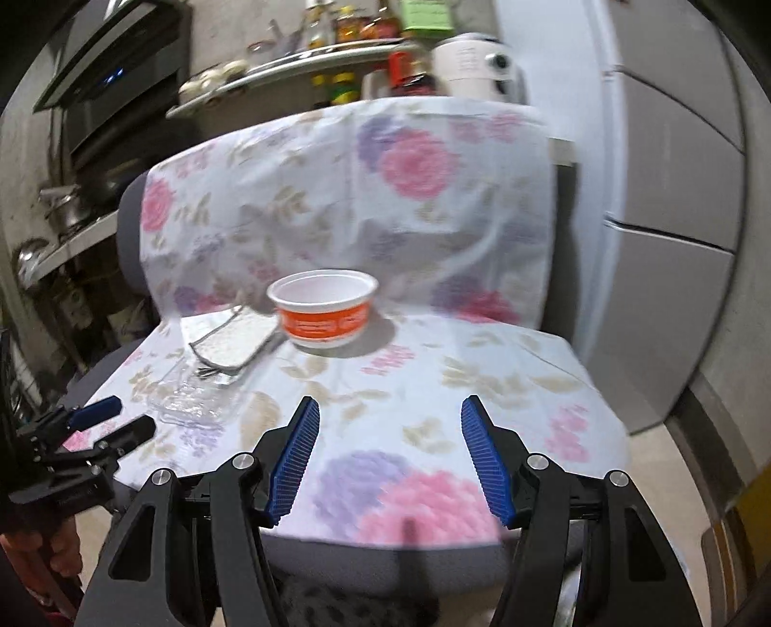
Of the chair seen at (506, 366) and the floral cloth seen at (385, 193), nearest the camera position is the chair.
From the image, the width of the orange-and-white bowl seen at (323, 313) is estimated at 12 cm.
The flat foil lid seen at (231, 342) appears at a camera distance of 38 cm.
The camera's distance to the orange-and-white bowl seen at (323, 313) comes out to 35 cm.
